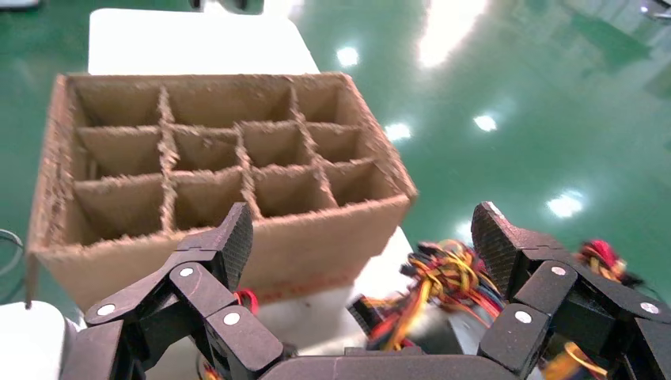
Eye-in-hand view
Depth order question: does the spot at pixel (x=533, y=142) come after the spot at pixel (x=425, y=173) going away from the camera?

yes

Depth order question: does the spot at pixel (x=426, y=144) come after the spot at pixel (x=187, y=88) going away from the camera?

yes

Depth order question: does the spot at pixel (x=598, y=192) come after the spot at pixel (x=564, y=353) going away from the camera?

yes

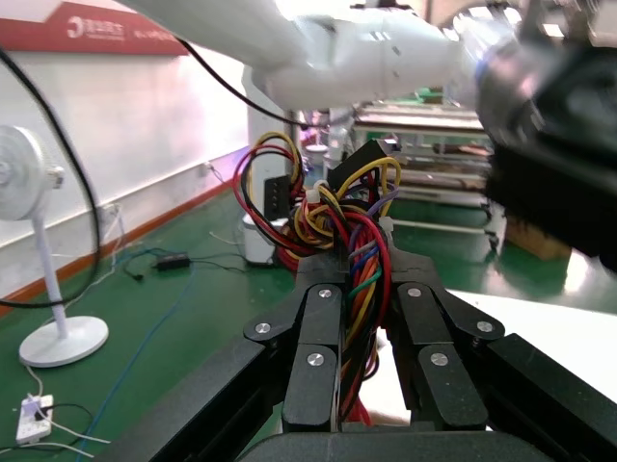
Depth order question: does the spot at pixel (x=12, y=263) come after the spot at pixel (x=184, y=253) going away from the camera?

no

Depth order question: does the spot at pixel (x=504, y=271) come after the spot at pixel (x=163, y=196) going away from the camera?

no

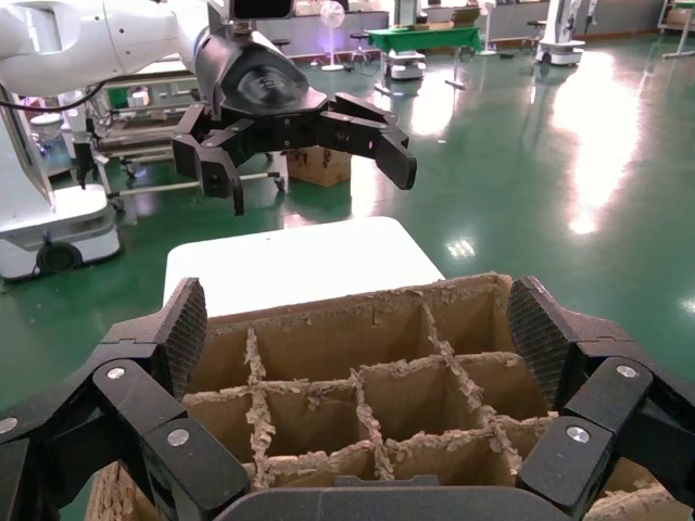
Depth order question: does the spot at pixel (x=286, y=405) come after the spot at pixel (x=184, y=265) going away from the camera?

no

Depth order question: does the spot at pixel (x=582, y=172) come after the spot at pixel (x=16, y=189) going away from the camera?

yes

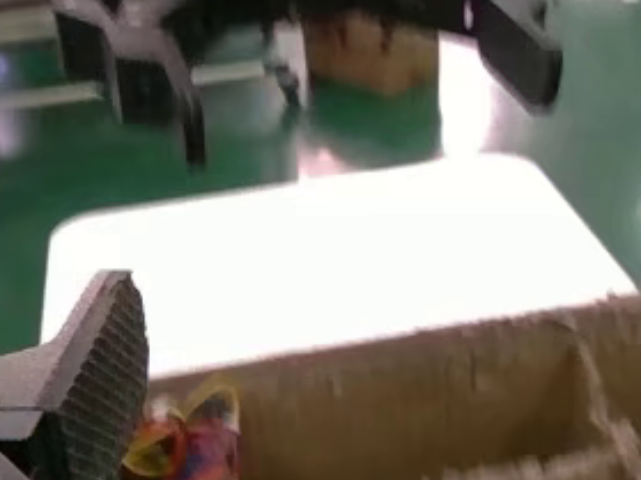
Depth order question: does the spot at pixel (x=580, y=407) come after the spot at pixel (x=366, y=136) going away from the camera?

no

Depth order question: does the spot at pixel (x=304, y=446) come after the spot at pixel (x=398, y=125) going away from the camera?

no

